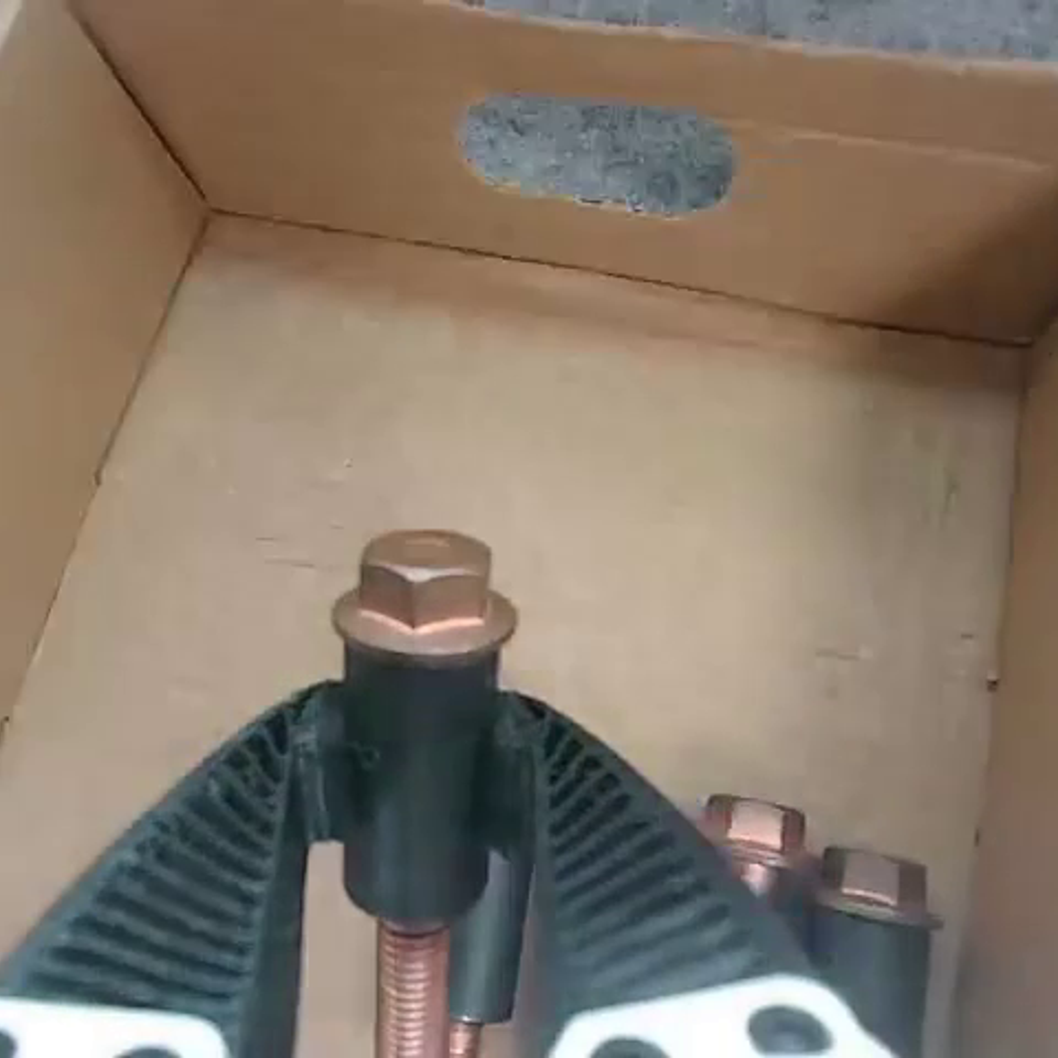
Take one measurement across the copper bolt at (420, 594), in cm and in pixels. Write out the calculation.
True span ≈ 1.9 cm
Edges: (357, 581), (517, 614)
Apparent span = √((517 − 357)² + (614 − 581)²) = 163 px
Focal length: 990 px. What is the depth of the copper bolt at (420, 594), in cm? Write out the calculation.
Depth = focal length × true span / apparent span = 990 × 1.9 / 163 = 11.5 cm
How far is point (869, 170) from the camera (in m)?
0.17
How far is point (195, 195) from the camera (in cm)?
23.6
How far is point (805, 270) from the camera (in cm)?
20.1
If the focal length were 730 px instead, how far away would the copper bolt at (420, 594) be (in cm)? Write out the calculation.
Depth = focal length × true span / apparent span = 730 × 1.9 / 163 = 8.5 cm
